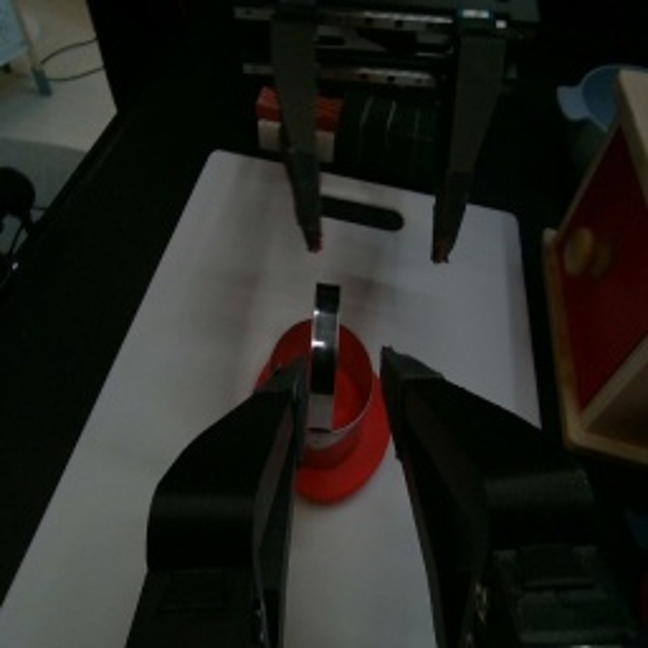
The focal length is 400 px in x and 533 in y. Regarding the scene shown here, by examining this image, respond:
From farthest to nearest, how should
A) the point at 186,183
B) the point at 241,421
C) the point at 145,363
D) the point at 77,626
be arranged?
the point at 186,183
the point at 145,363
the point at 77,626
the point at 241,421

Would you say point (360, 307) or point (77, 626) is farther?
point (360, 307)

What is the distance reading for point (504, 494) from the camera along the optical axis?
7.1 centimetres

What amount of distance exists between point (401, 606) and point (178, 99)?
45.4 cm

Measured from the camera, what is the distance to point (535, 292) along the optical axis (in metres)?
0.318

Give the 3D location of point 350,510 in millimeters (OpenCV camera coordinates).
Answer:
(16, 79, 224)

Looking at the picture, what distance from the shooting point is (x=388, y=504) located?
22.5 centimetres

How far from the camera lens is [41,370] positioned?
0.870ft

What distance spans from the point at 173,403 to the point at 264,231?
0.465 feet

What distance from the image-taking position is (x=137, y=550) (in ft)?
0.685

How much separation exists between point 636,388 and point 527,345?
0.248 feet

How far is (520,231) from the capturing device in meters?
0.357

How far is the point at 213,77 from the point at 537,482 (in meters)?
0.527

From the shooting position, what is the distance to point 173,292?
305 mm

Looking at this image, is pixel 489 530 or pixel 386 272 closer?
pixel 489 530

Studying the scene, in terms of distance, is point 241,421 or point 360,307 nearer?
point 241,421

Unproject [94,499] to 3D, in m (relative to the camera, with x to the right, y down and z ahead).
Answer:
(-0.128, 0.074, 0.222)

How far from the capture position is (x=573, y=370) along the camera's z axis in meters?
0.269

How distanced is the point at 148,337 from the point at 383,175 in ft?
0.813

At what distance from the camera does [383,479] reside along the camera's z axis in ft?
0.764

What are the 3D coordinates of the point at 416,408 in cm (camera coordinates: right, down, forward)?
(2.6, 1.7, 10.7)

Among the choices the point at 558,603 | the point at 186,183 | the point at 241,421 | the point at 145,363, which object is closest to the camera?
the point at 558,603

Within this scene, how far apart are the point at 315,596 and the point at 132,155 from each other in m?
0.360
